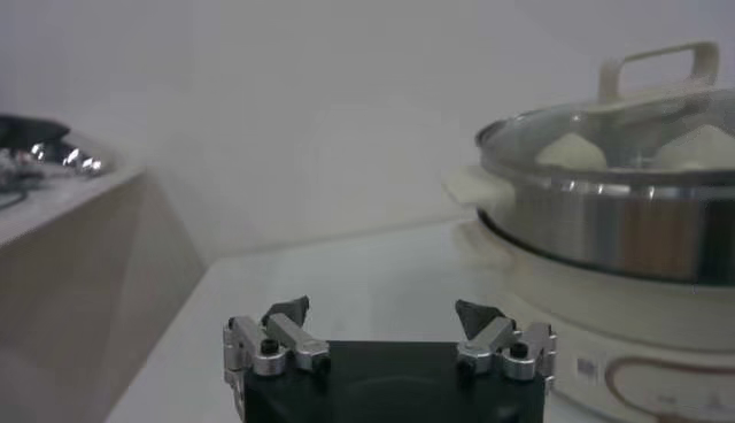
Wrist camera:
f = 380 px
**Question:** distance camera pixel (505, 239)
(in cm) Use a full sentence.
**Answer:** Pixel (505, 239) appears at a camera distance of 32.2 cm.

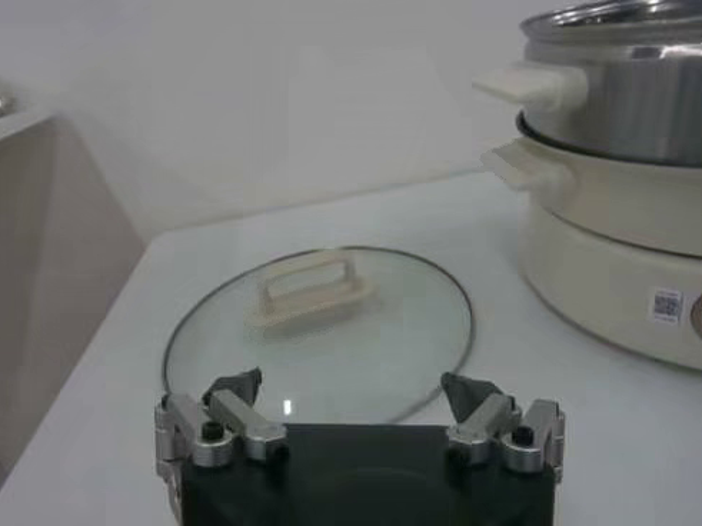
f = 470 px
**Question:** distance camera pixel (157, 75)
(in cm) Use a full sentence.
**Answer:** Pixel (157, 75) appears at a camera distance of 59.3 cm.

